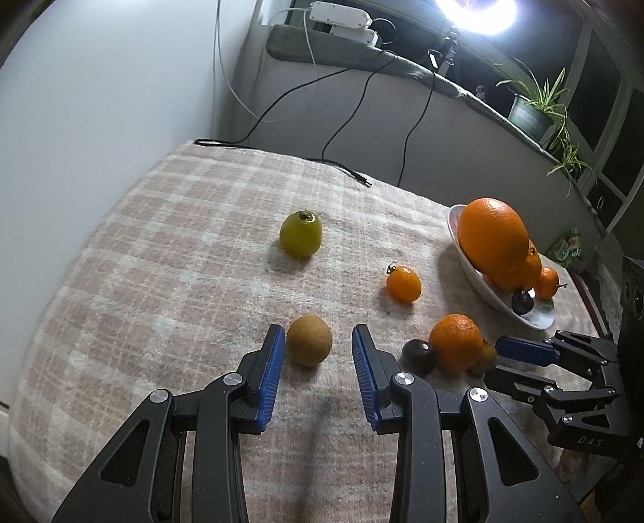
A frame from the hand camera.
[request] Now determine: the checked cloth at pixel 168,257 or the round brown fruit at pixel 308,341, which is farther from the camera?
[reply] the checked cloth
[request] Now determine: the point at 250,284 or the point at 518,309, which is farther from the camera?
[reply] the point at 518,309
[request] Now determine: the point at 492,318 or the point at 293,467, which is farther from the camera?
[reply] the point at 492,318
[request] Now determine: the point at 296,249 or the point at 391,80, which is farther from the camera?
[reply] the point at 391,80
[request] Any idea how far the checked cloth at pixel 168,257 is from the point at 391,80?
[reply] 525 mm
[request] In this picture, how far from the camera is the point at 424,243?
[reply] 249 mm
